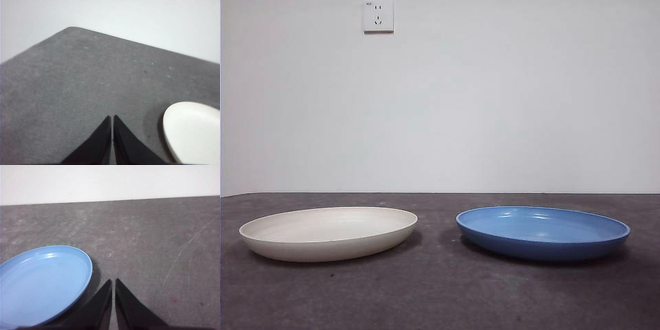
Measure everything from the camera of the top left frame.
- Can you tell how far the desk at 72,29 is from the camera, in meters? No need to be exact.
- 0.66 m
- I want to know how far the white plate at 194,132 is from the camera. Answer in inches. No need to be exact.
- 12 in
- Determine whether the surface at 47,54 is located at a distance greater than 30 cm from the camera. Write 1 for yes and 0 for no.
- 1
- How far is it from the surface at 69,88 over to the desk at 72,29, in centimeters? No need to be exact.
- 41 cm
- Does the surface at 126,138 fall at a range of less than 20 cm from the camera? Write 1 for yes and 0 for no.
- 1
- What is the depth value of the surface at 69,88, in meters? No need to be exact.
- 0.33 m
